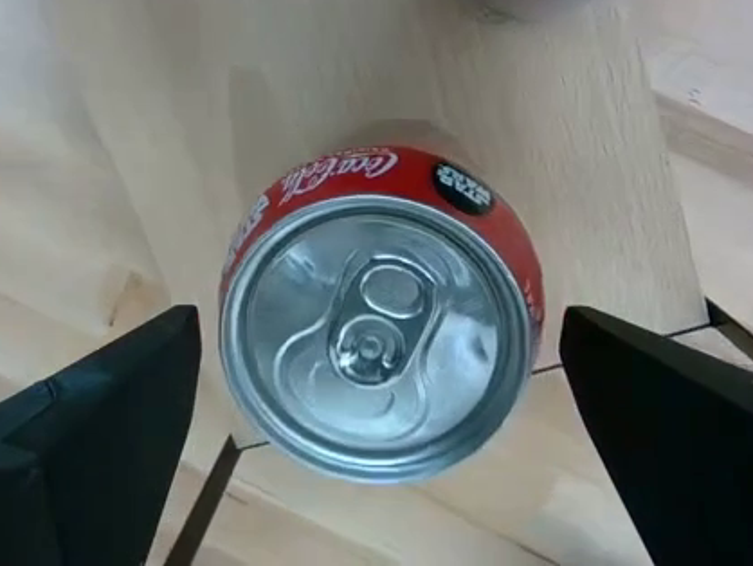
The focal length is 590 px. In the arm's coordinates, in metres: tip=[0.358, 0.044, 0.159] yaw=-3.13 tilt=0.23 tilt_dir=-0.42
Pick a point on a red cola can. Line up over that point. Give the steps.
Red cola can: pixel (381, 323)
Going straight down, the gripper lands at: (397, 338)
Gap right in the picture ≈ -0.002 m
Gap up in the picture ≈ 0.007 m
Picture right, in the arm's axes = (cos(yaw), sin(yaw)) = (cos(-3.13), sin(-3.13)) = (-1.000, -0.012)
Picture up, in the arm's axes = (-sin(yaw), cos(yaw)) = (0.012, -1.000)
Move = gap right * picture right + gap up * picture up = -0.002 * (-1.000, -0.012) + 0.007 * (0.012, -1.000) = (0.002, -0.007) m
Goal = tip + move = (0.358, 0.044) + (0.002, -0.007) = (0.360, 0.037) m
Distance to move = sqrt(0.002^2 + (-0.007)^2) = 0.007 m
Lined up already (within 0.02 m)? 0.007 < 0.02, so yes
